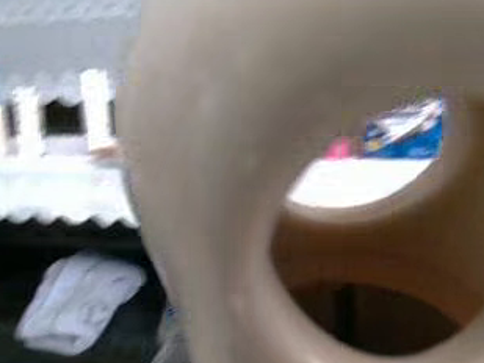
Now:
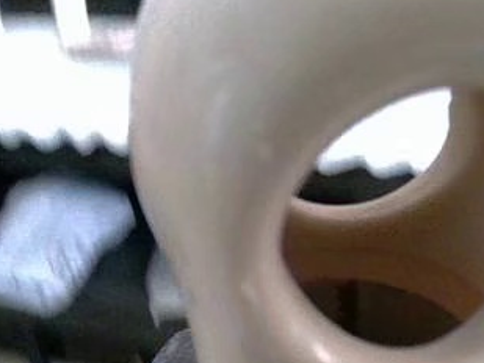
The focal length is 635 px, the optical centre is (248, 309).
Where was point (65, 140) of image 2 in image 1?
[90, 217]
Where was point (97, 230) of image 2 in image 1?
[120, 295]
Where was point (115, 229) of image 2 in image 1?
[134, 294]
